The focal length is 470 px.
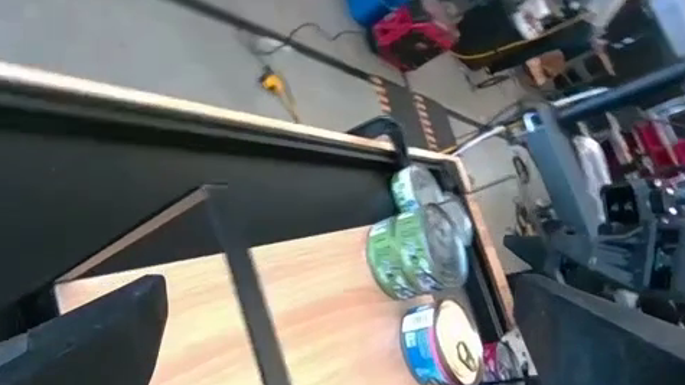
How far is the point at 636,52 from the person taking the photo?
4890mm

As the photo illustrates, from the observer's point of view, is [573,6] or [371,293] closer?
[371,293]

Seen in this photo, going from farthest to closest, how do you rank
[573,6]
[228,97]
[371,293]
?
[573,6]
[228,97]
[371,293]

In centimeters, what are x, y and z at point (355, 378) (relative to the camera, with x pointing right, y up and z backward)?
(1.0, -15.6, -38.7)

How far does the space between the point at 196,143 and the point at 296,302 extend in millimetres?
162

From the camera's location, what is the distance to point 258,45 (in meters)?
2.104

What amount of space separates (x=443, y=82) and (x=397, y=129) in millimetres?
3510

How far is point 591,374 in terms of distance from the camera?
0.281 ft

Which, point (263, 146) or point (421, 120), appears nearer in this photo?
point (263, 146)

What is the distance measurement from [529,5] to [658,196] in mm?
4722

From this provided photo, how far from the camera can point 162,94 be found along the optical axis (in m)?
1.538

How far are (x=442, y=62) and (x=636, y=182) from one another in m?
3.920

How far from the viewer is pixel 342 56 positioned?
107.36 inches

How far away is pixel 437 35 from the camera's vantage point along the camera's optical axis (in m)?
3.153

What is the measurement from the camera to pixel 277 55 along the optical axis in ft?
7.222

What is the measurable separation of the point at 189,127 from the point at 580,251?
1.153 feet

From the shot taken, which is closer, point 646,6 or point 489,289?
point 489,289

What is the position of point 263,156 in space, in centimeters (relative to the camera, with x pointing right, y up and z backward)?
(-8.1, 3.6, -47.0)

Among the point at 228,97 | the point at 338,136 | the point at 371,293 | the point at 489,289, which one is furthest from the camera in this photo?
the point at 228,97

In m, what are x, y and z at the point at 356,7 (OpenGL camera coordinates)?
(0.083, 1.187, -3.076)

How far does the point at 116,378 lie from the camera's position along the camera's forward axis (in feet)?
0.257

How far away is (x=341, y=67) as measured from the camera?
2656 mm

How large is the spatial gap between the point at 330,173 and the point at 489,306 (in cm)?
38.0
